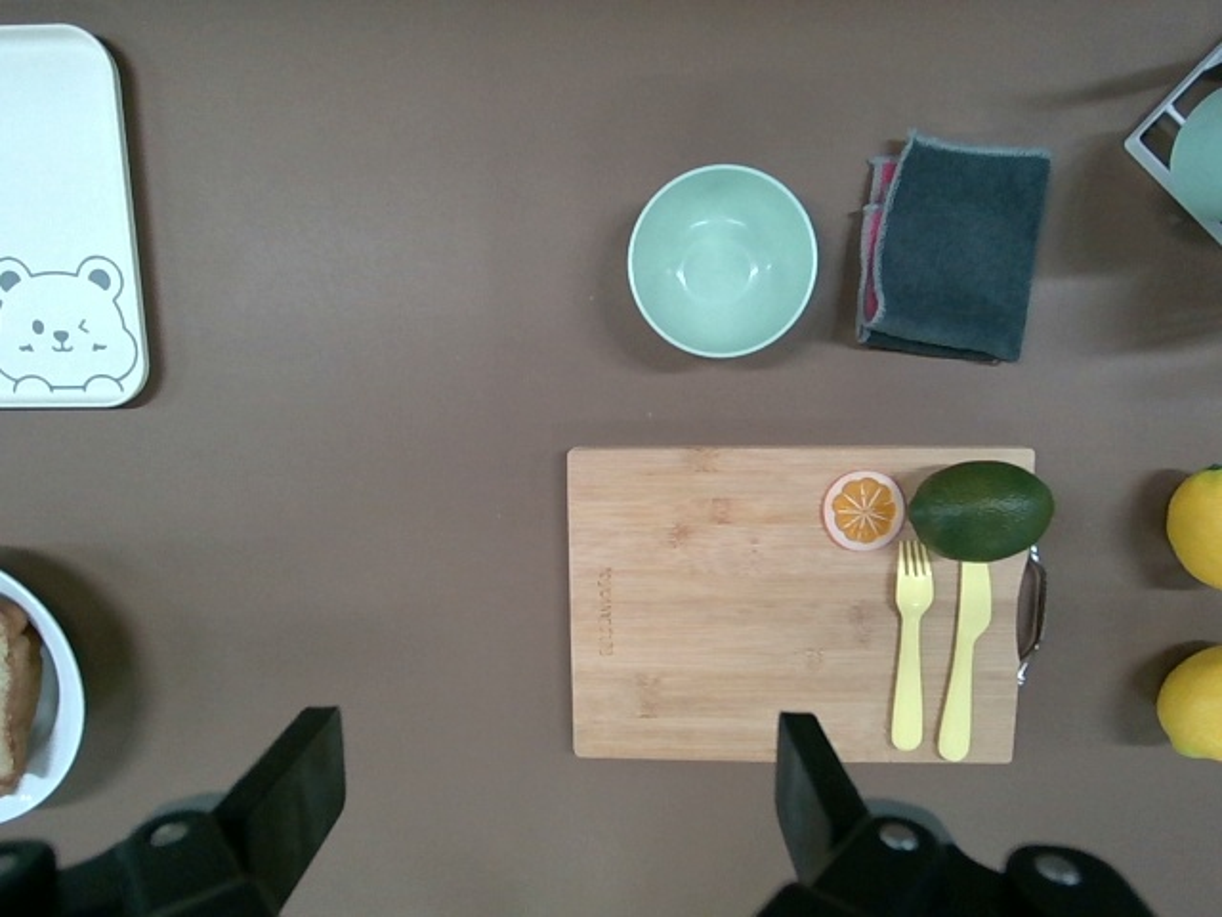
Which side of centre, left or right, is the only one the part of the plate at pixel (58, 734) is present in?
left
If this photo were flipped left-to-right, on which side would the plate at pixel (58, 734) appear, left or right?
right
